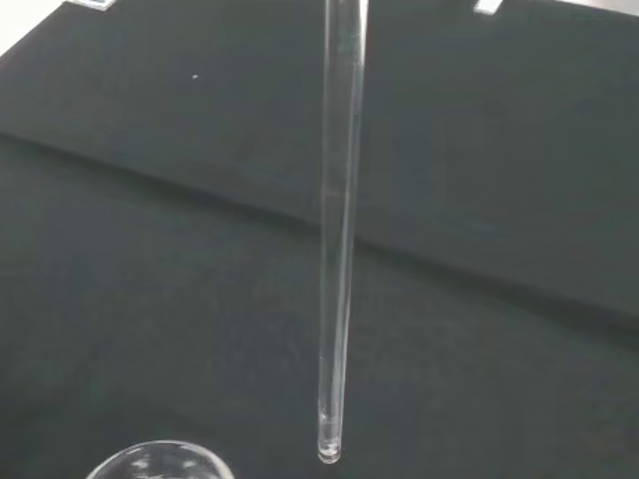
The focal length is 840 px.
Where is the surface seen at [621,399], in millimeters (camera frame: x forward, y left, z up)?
(474, -168, -89)

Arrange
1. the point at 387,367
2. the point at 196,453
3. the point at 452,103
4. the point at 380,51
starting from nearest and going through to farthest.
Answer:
the point at 196,453
the point at 387,367
the point at 452,103
the point at 380,51

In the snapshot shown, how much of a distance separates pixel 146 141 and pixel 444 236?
0.766 ft

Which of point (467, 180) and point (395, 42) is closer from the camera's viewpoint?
point (467, 180)

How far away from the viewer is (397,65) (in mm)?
697

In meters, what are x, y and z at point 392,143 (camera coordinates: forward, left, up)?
(0.629, -0.054, 0.071)

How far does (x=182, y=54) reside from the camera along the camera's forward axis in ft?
2.329

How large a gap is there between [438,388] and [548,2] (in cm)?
42.8

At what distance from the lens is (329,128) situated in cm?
62.0

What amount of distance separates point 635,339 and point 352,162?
0.739 feet

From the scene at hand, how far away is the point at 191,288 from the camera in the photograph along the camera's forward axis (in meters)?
0.531

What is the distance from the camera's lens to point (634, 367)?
1.604 ft

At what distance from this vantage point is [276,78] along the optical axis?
686mm

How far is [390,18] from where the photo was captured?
0.744m

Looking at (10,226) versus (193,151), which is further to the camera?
(193,151)

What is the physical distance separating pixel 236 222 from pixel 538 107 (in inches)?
10.04

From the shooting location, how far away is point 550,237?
56.1 centimetres

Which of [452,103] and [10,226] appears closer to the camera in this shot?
[10,226]

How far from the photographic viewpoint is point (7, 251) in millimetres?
555

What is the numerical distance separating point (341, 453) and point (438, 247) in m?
0.166

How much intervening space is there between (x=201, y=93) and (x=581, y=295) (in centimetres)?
33.0

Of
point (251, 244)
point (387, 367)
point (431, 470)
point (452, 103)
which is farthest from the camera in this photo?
point (452, 103)

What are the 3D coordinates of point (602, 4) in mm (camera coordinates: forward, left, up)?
(2084, -678, 564)
